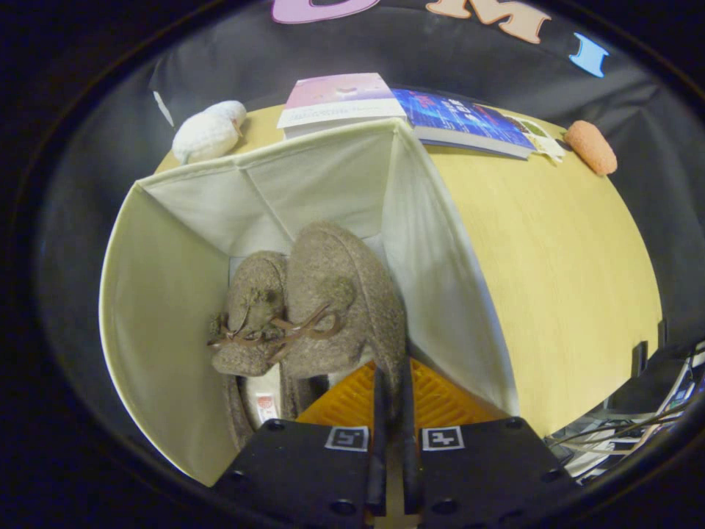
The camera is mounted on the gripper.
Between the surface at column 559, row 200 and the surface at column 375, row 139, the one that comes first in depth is the surface at column 375, row 139.
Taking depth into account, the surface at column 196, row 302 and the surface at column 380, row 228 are 0.195 meters apart.
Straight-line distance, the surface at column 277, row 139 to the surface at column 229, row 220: 0.326 meters.
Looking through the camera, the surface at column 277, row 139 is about 0.395 meters away.
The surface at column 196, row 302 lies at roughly 0.180 meters from the camera.
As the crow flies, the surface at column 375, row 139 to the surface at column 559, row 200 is 0.408 meters.
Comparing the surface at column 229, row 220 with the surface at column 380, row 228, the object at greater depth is the surface at column 380, row 228.
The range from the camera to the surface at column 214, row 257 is 0.216 meters.
